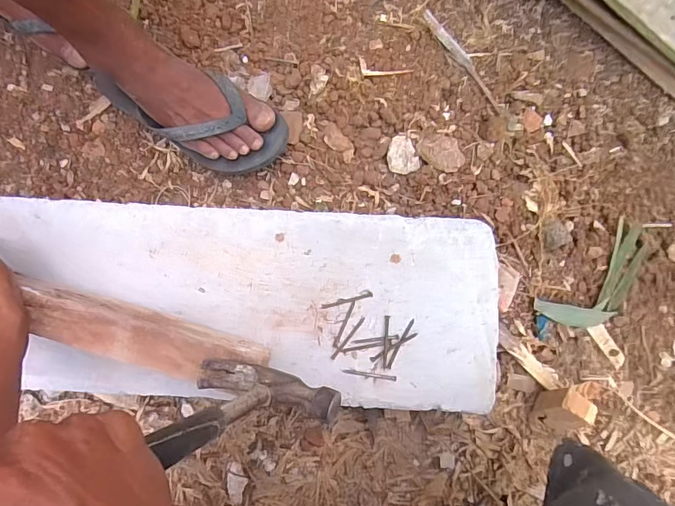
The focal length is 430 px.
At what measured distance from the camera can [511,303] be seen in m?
0.536

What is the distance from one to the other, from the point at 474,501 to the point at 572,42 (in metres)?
0.574

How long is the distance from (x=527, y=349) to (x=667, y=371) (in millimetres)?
169

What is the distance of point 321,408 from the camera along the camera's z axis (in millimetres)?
327

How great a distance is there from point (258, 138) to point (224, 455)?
380 mm

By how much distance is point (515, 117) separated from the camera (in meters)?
0.564

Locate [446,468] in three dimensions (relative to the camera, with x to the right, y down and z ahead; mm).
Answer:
(127, 254, 512)

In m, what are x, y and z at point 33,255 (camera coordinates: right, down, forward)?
(-0.313, 0.003, 0.429)

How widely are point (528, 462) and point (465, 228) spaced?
292 mm

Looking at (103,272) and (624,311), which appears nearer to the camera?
(103,272)

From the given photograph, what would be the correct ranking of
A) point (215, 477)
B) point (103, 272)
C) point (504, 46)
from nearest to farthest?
1. point (103, 272)
2. point (215, 477)
3. point (504, 46)

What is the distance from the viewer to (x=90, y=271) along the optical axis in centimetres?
43.2

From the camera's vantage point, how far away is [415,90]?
0.565 m

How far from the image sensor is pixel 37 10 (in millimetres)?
354

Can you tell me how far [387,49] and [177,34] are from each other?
0.908 ft

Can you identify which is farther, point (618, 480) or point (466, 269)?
point (466, 269)

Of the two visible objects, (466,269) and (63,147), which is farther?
(63,147)

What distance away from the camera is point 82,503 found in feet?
0.497

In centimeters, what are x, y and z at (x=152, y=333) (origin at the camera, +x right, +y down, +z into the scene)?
(-16.3, 7.1, 37.2)

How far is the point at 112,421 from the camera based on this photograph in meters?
0.188

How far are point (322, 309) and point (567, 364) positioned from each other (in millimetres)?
320

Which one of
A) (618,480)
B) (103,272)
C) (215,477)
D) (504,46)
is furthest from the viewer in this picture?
(504,46)

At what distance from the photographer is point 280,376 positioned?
1.138ft
